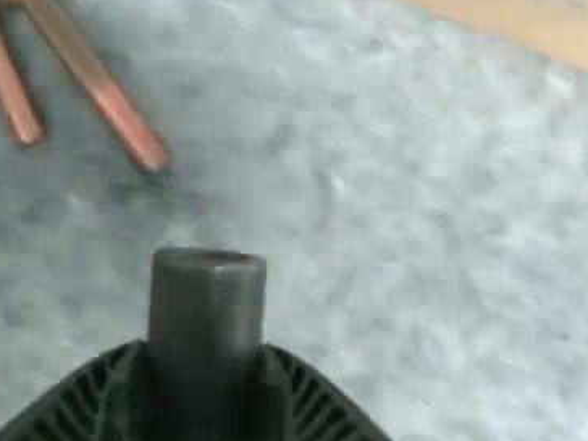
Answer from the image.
### Checking: how far is the dark sleeve located at (207, 301) from my camera right now? Reply in plain English.
That's 11.6 centimeters.

### Looking at this photo, is point (320, 432) or point (191, 7) farther from where the picture was taken? Reply in plain English.
Point (191, 7) is the farther one.

### Point (320, 432) and the dark sleeve located at (207, 301): distance? Reply in plain English.
It comes to 2.7 centimeters.

### I'm wondering how far point (183, 105) is from point (67, 262). Reply in plain English.
Roughly 5.4 centimeters in a straight line.

### What is the distance between the camera and point (183, 105)? Reply in plain English.
Looks like 20.4 centimeters.

